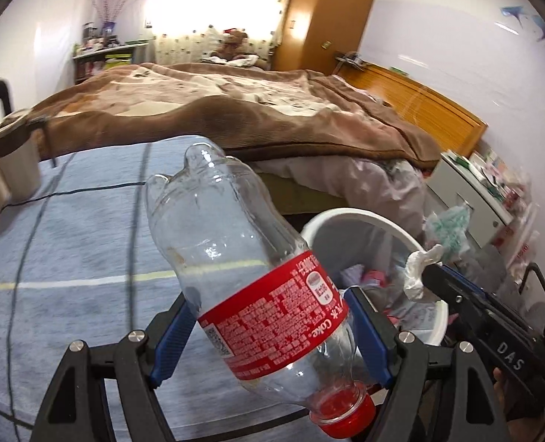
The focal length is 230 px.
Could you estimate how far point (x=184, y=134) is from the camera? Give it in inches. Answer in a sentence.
From where the picture was taken, point (x=184, y=134) is about 18.9 inches away.
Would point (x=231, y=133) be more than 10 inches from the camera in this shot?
yes
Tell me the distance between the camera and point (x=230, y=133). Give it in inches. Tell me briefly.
The picture puts point (x=230, y=133) at a depth of 21.1 inches.
